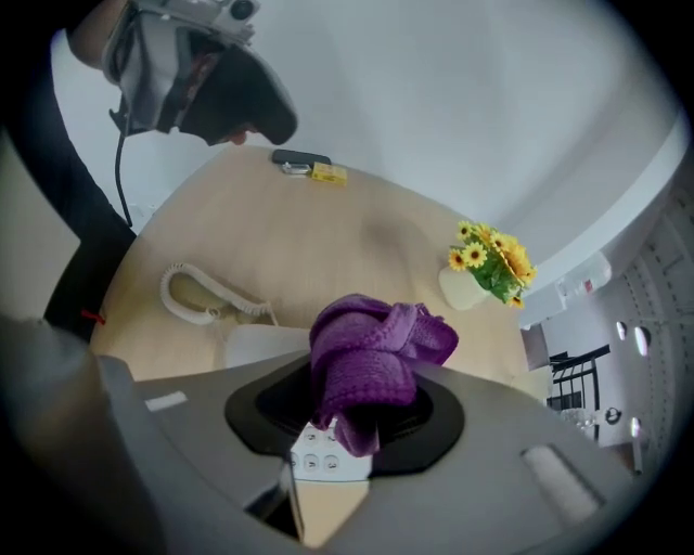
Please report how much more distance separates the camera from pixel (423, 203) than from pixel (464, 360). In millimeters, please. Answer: 259
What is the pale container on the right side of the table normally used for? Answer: It is used to hold flowers or a plant.
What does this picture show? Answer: A wide-angle view from a gripper holding a bunched purple cloth over a light wooden table, with a coiled cord, yellow flowers in a pale pot and a few small items on it.
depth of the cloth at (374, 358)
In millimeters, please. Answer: 68
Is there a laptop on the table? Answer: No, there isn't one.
